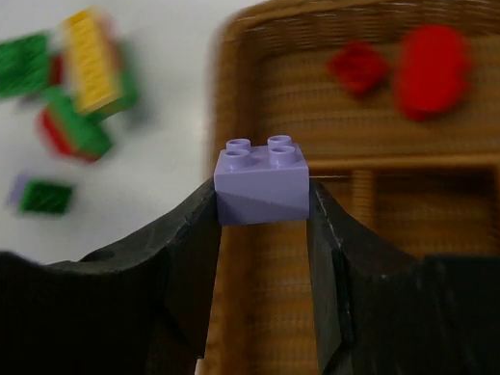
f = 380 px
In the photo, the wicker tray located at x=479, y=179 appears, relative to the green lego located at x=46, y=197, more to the right.
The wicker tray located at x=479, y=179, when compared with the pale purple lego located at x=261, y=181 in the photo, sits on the right.
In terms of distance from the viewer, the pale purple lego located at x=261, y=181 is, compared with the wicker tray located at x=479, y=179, closer.
